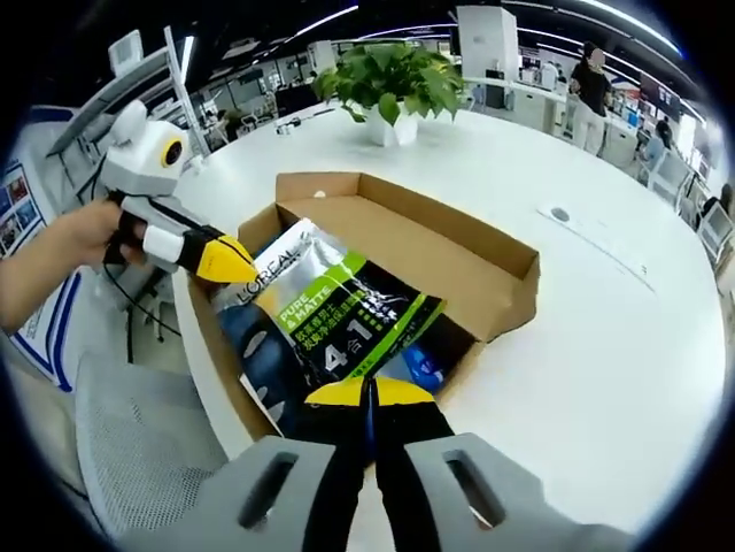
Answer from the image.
[request] Tell me which of the spot at (262, 400) and the spot at (294, 96) sits nearer to the lens.
[reply] The spot at (262, 400)
[request] Let me know the depth of the spot at (519, 331). Give it in inches.
[reply] 8.7 inches
[request] Which would the camera see as farther away: the spot at (257, 191) or the spot at (493, 108)?
[reply] The spot at (493, 108)
[request] For this image, determine the depth of the spot at (250, 424). Give it in inches.
[reply] 5.2 inches
[request] Depth of the spot at (195, 308) from the viewer (inches)?
[reply] 8.0 inches
